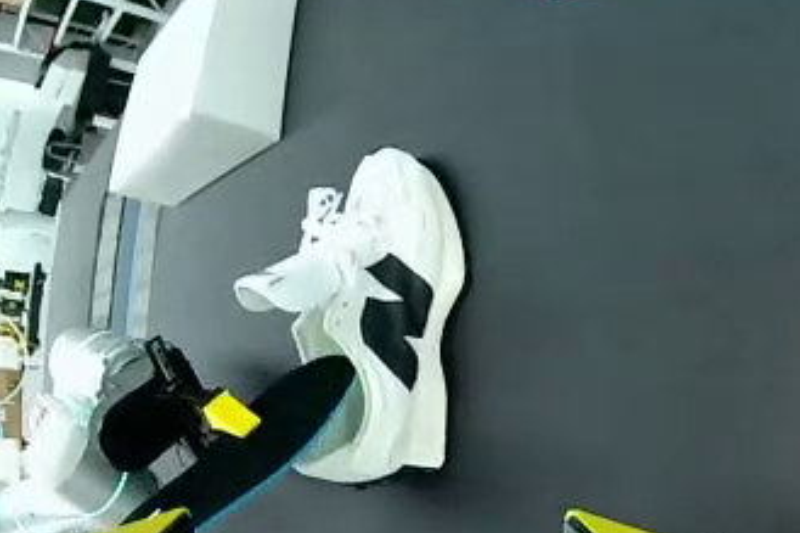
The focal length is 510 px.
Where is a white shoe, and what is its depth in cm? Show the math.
Position in the image: (370, 283)
Edge pixels: (322, 191), (420, 466)
Span in the image = sqrt((420 - 322)^2 + (466 - 191)^2) = 292 px
True span ≈ 24.7 cm
Distance from the camera = focal length * true span / span in the image = 510 * 24.7 / 292 = 43.1 cm
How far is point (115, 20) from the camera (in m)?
3.377
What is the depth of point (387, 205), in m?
0.416
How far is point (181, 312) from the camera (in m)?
0.854
